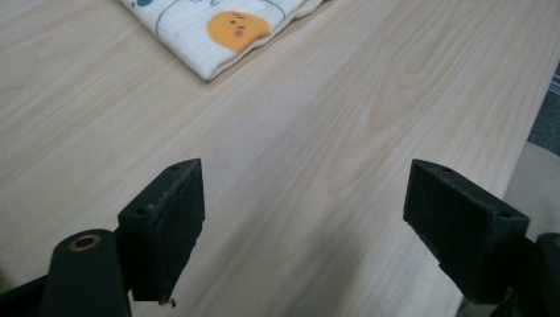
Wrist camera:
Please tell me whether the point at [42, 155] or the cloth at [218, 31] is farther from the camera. cloth at [218, 31]
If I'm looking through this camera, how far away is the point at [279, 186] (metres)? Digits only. 0.137
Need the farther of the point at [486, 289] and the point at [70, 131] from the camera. point at [70, 131]
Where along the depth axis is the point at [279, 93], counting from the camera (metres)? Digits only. 0.161
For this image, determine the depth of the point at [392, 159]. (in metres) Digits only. 0.145
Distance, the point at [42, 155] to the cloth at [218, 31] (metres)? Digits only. 0.110
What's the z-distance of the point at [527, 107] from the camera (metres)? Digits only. 0.162
